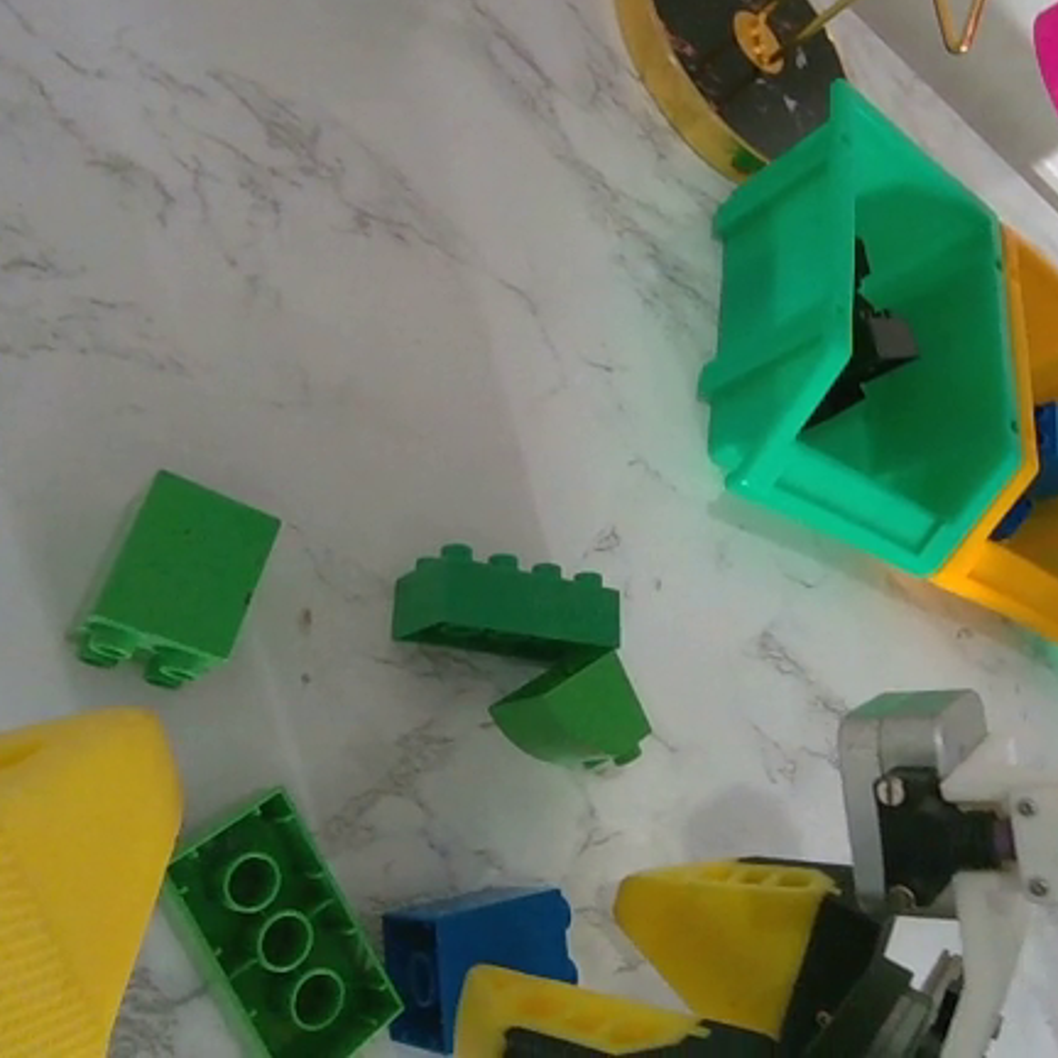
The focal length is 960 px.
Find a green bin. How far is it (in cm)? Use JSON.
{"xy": [848, 189], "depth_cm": 38.5}
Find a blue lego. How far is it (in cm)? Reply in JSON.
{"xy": [510, 929], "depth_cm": 25.0}
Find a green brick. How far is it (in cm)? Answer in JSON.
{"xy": [275, 941], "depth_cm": 22.6}
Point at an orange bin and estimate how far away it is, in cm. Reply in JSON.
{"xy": [1054, 579], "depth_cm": 45.9}
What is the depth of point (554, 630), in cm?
28.7
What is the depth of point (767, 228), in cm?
42.5
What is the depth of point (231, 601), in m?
0.229
